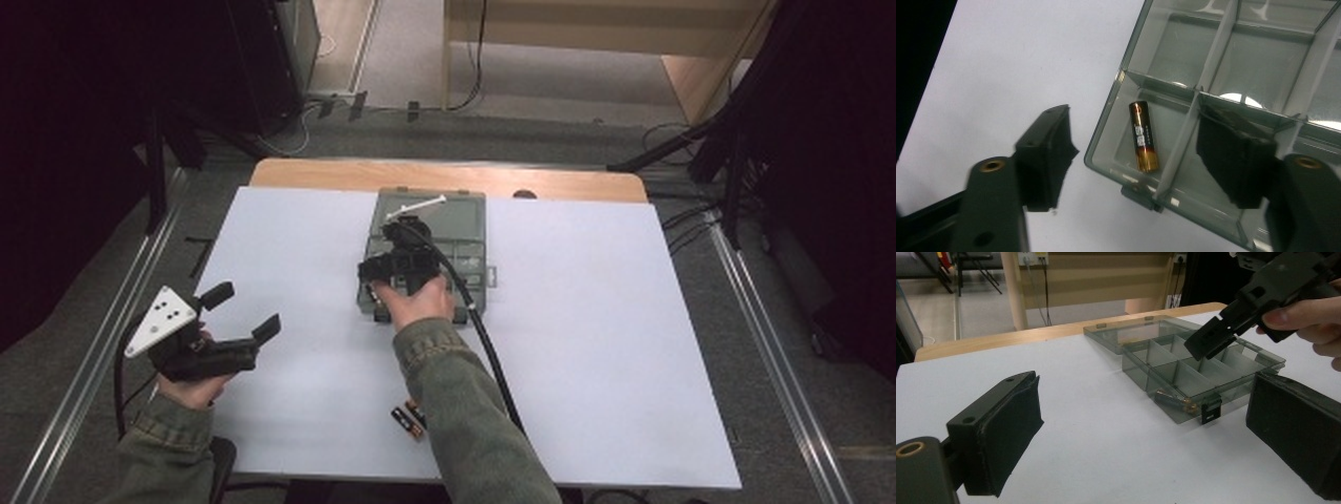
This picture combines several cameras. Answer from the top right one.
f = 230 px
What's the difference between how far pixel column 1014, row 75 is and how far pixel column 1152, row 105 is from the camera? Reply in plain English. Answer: The range offset of pixel column 1014, row 75 beyond pixel column 1152, row 105 is 0.065 m.
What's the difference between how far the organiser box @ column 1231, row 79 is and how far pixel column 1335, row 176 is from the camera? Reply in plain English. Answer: The range offset of the organiser box @ column 1231, row 79 beyond pixel column 1335, row 176 is 0.093 m.
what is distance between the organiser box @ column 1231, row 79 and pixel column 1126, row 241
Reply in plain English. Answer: Between the organiser box @ column 1231, row 79 and pixel column 1126, row 241, the distance is 0.138 m.
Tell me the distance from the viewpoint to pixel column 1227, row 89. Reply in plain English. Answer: The camera's distance to pixel column 1227, row 89 comes out to 0.156 m.
